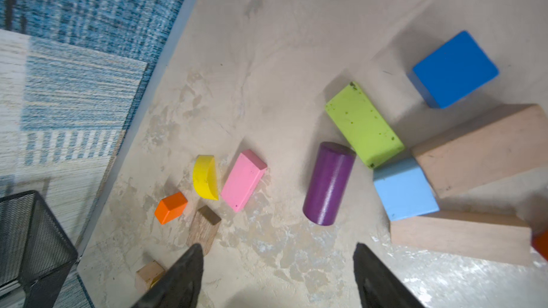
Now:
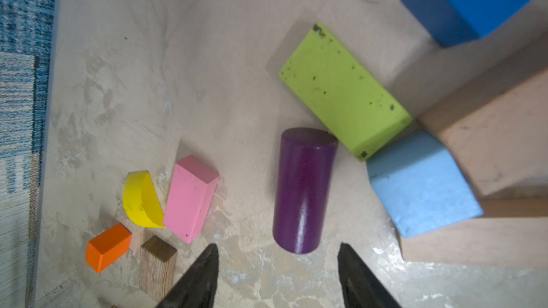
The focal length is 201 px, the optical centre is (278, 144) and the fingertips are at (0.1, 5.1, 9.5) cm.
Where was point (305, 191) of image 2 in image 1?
[331, 182]
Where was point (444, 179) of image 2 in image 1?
[417, 185]
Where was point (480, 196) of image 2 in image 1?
[438, 198]
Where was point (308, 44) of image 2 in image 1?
[345, 92]
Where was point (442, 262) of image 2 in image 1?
[418, 247]
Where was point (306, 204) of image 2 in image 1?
[331, 190]
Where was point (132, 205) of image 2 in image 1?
[199, 178]
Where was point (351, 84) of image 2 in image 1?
[369, 120]
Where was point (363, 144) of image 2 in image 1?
[372, 158]
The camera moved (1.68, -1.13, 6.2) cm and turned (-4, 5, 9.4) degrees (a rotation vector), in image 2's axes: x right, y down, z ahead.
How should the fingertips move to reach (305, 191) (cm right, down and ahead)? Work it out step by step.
Same point in image 1: (331, 182)
Lens distortion: small
Without the rotation = (331, 182) rotated by (4, -5, -9.4) degrees = (316, 160)
Shift in y = 160 - 191 = -31 px
Pixels from centre = 160 - 144 = 16 px
Depth = (focal length * move down - pixels from centre * move ahead) / shift = (201 * (-1.13) - 16 * 6.2) / (-31) = (-227.13 - 99.2) / (-31) = -326.33 / (-31) = 10.5 cm
Right of the camera ≈ 1.4 cm
Down from the camera ≈ 2.3 cm
From the fingertips = (right, down, depth) - fingertips = (1.4, 2.3, 10.5) - (0.1, 5.1, 9.5) = (1.3, -2.8, 1.0) cm
If I closed now, would that point be between the fingertips? no
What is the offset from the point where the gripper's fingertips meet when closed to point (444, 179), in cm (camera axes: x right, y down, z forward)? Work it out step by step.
Same point in image 1: (417, 185)
Lens distortion: small
Without the rotation = (417, 185) rotated by (4, -5, -9.4) degrees = (395, 148)
Shift in x = 395 - 444 = -49 px
Pixels from centre = 395 - 278 = 117 px
Depth = (focal length * move right - pixels from centre * move ahead) / shift = (201 * 1.68 - 117 * 6.2) / (-49) = (337.68 - 725.4) / (-49) = -387.72 / (-49) = 7.9 cm
Right of the camera = (x - centre x) * depth / focal length = (444 - 278) * 7.9 / 201 = 6.5 cm
Down from the camera = (y - centre y) * depth / focal length = (179 - 144) * 7.9 / 201 = 1.4 cm
From the fingertips = (right, down, depth) - fingertips = (6.5, 1.4, 7.9) - (0.1, 5.1, 9.5) = (6.4, -3.7, -1.6) cm
If I closed now, would that point be between the fingertips? no
